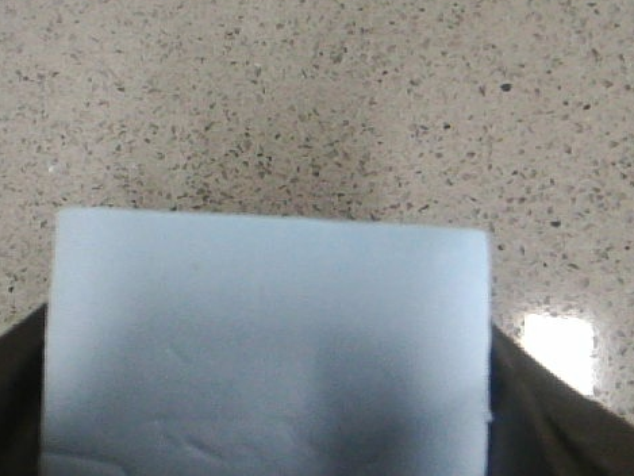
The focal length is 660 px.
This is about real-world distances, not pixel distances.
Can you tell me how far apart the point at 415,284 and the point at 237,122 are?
0.15 m

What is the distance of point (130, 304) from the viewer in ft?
0.28

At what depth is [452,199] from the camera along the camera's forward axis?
0.706ft

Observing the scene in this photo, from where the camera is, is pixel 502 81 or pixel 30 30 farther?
pixel 30 30

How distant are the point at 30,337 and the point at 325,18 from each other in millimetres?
177

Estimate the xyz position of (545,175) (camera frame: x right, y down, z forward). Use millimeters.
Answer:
(72, -20, 213)

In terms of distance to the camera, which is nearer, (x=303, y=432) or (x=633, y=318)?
(x=303, y=432)

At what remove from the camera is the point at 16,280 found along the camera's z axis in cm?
22.8

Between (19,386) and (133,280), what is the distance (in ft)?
0.06

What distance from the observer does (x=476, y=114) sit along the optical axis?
22.0 centimetres

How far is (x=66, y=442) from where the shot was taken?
86mm

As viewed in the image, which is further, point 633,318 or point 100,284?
point 633,318

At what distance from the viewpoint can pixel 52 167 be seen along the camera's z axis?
0.24 meters

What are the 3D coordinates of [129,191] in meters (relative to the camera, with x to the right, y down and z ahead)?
(-0.066, -0.016, 0.230)

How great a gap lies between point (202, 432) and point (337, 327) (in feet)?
0.07

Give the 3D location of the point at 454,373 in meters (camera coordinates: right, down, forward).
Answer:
(0.018, 0.017, 0.089)

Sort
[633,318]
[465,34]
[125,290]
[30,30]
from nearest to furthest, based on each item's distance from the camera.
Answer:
[125,290]
[633,318]
[465,34]
[30,30]

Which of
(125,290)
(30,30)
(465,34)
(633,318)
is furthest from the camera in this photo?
(30,30)

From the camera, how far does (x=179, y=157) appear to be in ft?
0.76

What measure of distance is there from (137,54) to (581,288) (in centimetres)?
17.1

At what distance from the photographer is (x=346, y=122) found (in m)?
0.23

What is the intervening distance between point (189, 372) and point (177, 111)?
0.16 metres

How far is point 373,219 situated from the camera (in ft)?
0.71
